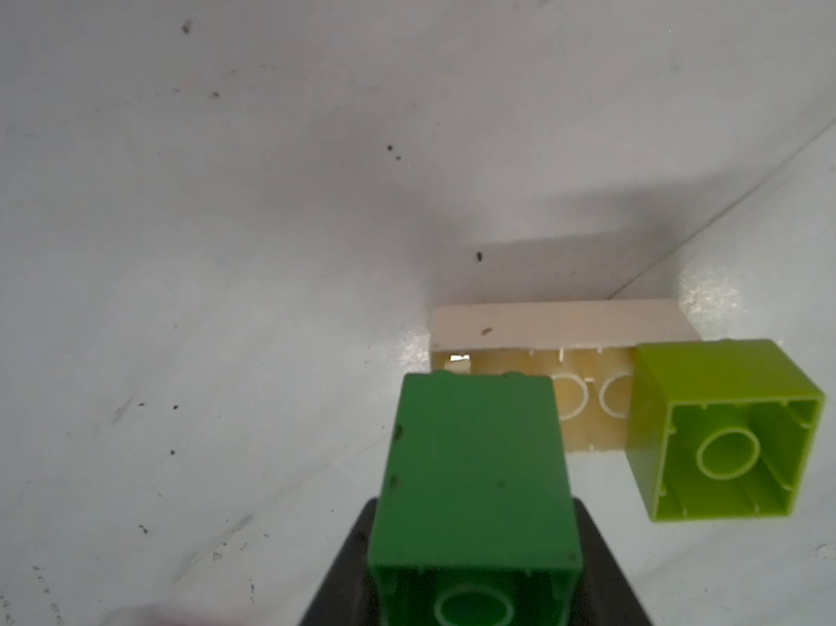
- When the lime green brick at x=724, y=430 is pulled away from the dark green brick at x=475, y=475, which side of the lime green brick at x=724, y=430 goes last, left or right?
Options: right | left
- left
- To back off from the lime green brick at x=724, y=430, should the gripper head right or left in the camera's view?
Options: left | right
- left
